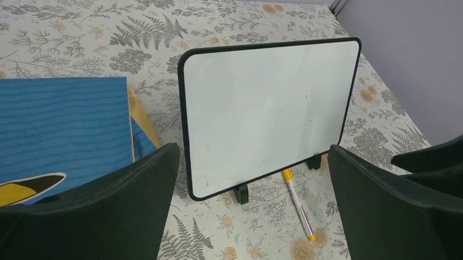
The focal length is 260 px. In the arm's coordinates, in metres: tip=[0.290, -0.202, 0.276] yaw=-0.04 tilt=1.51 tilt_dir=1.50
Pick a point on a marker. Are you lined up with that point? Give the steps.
Marker: pixel (286, 172)
Where the gripper would land if lowered straight down: (184, 239)
Offset right in the picture ≈ 0.156 m
Offset up in the picture ≈ 0.117 m
Picture right, in the arm's axes = (cos(yaw), sin(yaw)) = (cos(-0.04), sin(-0.04)) = (0.999, -0.040)
Picture up, in the arm's axes = (-sin(yaw), cos(yaw)) = (0.040, 0.999)
Move = offset right · picture right + offset up · picture up = 0.156 · (0.999, -0.040) + 0.117 · (0.040, 0.999) = (0.161, 0.111) m
Goal = tip + move = (0.290, -0.202) + (0.161, 0.111) = (0.451, -0.091) m
Distance to move = √(0.161² + 0.111²) = 0.196 m
Lined up (within 0.02 m)? 0.196 ≥ 0.02, so no
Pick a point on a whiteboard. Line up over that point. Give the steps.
Whiteboard: pixel (265, 92)
Where the gripper would land if lowered straight down: (184, 239)
Offset right in the picture ≈ 0.059 m
Offset up in the picture ≈ 0.158 m
Picture right, in the arm's axes = (cos(yaw), sin(yaw)) = (cos(-0.04), sin(-0.04)) = (0.999, -0.040)
Picture up, in the arm's axes = (-sin(yaw), cos(yaw)) = (0.040, 0.999)
Move = offset right · picture right + offset up · picture up = 0.059 · (0.999, -0.040) + 0.158 · (0.040, 0.999) = (0.065, 0.155) m
Goal = tip + move = (0.290, -0.202) + (0.065, 0.155) = (0.355, -0.047) m
Distance to move = √(0.065² + 0.155²) = 0.168 m
Lined up to begin with (within 0.02 m)? 0.168 ≥ 0.02, so no
